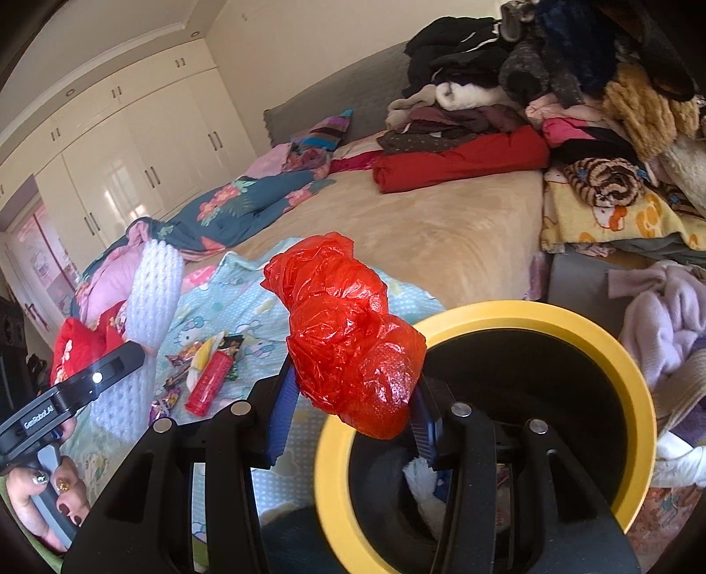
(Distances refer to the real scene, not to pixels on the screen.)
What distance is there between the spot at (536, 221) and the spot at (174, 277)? 71.6 centimeters.
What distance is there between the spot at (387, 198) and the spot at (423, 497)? 68.0 centimeters.
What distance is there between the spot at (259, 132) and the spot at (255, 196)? 212.1 centimeters.
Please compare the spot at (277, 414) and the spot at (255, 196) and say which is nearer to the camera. The spot at (277, 414).
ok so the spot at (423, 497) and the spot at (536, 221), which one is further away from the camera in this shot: The spot at (536, 221).
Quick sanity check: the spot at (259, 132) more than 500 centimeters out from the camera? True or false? False.
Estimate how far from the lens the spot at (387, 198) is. 70.3 centimeters.
